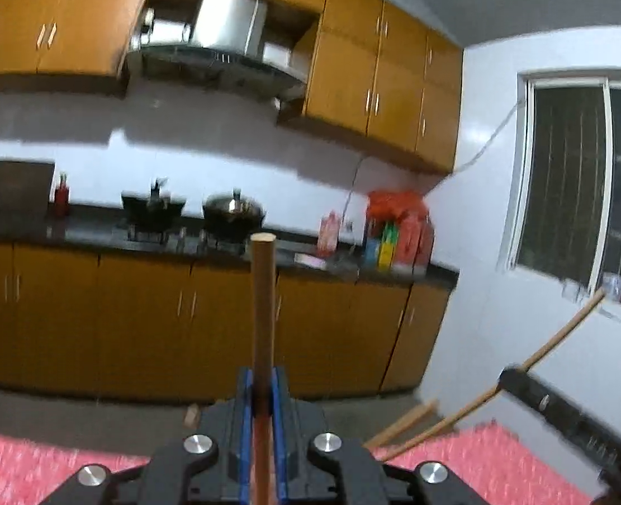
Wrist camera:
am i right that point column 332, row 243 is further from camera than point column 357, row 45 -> Yes.
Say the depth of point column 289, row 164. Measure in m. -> 2.0
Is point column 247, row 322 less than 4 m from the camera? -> Yes.
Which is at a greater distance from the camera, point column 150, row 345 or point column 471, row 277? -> point column 471, row 277
